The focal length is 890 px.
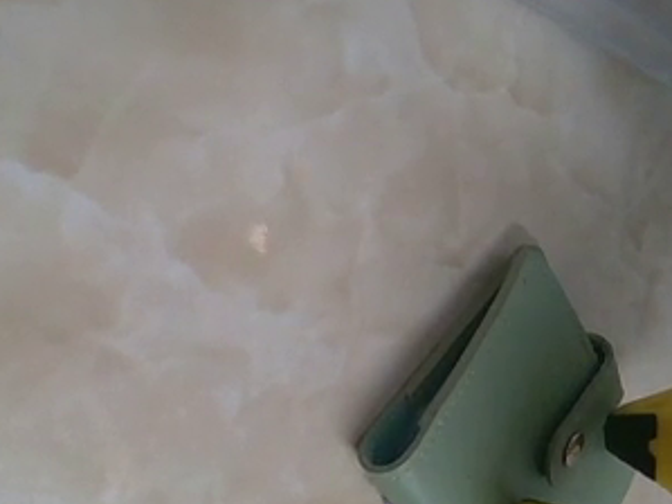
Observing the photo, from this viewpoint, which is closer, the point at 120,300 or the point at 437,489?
the point at 120,300

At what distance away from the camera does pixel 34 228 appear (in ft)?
0.477

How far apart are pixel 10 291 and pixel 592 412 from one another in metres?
0.175

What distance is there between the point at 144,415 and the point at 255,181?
0.167ft

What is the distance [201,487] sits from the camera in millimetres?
181

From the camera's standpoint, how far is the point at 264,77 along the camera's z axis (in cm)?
17.3

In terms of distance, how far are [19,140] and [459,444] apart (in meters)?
0.129

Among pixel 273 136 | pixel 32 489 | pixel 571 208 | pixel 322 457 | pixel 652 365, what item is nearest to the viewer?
pixel 32 489

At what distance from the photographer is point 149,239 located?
0.162 metres

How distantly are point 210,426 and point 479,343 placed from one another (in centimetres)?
7.3

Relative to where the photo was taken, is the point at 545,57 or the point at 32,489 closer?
the point at 32,489

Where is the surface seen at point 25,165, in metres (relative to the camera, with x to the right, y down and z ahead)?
(-0.051, -0.014, 0.142)

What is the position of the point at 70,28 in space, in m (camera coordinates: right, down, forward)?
(-0.044, -0.037, 0.144)

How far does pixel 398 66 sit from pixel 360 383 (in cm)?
7.3

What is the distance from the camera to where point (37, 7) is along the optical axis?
0.139m

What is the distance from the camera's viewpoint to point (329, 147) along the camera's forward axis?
0.189 meters

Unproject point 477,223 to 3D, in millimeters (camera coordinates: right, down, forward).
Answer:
(35, -7, 228)

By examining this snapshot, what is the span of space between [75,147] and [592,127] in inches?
6.20

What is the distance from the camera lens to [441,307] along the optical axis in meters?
0.225

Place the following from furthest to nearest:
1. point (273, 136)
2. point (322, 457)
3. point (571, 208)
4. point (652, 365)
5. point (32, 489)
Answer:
point (652, 365) > point (571, 208) > point (322, 457) > point (273, 136) > point (32, 489)

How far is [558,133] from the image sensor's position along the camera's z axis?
0.244 m

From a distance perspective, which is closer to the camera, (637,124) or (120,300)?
(120,300)

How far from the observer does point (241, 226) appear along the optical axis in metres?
0.176
